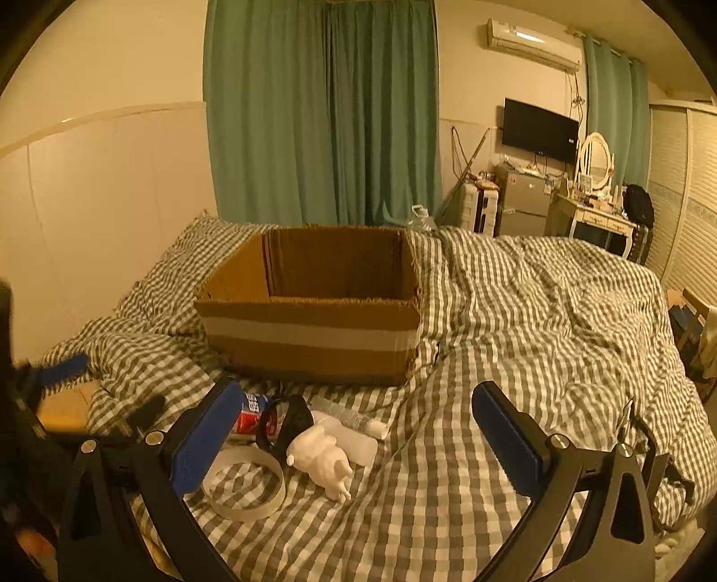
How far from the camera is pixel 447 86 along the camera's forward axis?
1729 mm

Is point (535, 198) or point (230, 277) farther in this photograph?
point (535, 198)

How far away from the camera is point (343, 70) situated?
6.034 ft

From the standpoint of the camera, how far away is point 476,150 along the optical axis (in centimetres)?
195.4

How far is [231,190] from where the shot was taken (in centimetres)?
115.7

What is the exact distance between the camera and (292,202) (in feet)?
5.496

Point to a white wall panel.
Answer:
(103,202)

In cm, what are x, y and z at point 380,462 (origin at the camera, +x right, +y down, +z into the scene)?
(2.4, 17.6, 26.4)

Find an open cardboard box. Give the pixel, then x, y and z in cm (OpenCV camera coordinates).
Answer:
(309,331), at (-5.5, 3.5, 30.7)

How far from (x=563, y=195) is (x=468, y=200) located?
0.957 m

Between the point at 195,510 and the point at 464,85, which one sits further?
the point at 464,85

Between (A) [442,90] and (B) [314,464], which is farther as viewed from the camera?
(A) [442,90]

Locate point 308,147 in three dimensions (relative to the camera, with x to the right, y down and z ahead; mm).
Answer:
(-366, -1112, 1764)

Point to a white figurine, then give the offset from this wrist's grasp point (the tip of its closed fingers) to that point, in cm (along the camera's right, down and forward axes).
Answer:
[323,459], offset (-3.4, 11.0, 9.5)

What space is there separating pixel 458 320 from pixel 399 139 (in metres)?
2.140

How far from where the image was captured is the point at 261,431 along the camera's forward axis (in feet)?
0.867

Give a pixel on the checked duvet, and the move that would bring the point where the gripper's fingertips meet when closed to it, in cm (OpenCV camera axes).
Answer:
[538, 323], offset (31.7, 0.2, 28.4)

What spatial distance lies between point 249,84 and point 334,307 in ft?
4.658

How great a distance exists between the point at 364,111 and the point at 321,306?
2.438 meters

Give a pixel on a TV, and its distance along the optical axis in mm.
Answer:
[540, 130], 1615 mm

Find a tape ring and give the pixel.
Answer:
(244,484)

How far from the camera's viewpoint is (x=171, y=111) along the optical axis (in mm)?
606

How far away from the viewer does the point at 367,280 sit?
0.520 m
